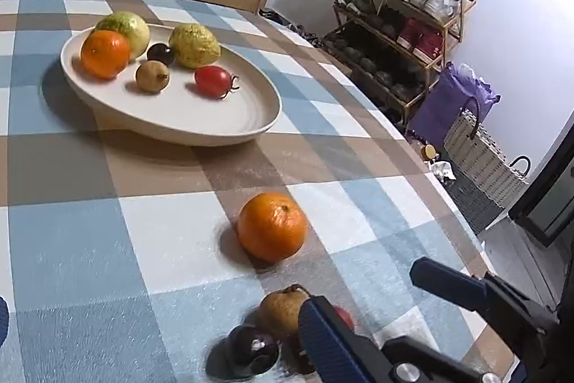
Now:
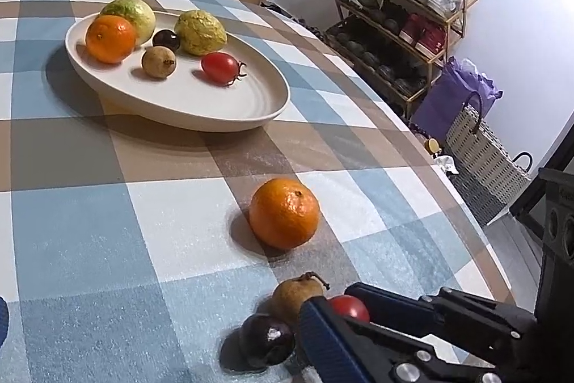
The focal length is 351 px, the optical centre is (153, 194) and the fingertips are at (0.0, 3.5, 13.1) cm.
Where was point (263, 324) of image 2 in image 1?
[249, 335]
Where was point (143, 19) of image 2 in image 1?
[137, 33]
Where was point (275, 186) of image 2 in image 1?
[262, 201]
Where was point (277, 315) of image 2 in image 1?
[263, 326]
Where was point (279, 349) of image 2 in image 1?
[263, 359]
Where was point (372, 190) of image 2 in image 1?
[364, 200]
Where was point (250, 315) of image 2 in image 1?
[236, 326]
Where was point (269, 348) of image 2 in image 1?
[253, 357]
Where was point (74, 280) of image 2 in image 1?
[67, 292]
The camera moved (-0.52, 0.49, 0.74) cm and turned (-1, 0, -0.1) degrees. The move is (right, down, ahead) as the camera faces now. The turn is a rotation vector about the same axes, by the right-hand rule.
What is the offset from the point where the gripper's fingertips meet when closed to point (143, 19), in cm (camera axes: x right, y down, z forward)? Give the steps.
Match in image 1: (137, 33)
Lens distortion: too large to triangulate
Estimated depth ≈ 28.9 cm
Right of the camera ≈ -0.9 cm
Down from the camera ≈ -15.9 cm
From the fingertips = (right, down, depth) − fingertips = (-0.9, -15.9, 28.9) − (0.0, 3.5, 13.1) = (-0.9, -19.4, 15.8) cm
Between the fingers? no
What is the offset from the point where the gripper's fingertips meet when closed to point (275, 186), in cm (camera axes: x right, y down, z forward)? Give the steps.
Match in image 1: (262, 201)
Lens distortion: too large to triangulate
Estimated depth ≈ 18.4 cm
Right of the camera ≈ 6.7 cm
Down from the camera ≈ -0.5 cm
From the fingertips = (right, down, depth) − fingertips = (6.7, -0.5, 18.4) − (0.0, 3.5, 13.1) = (6.7, -4.0, 5.3) cm
Between the fingers? no
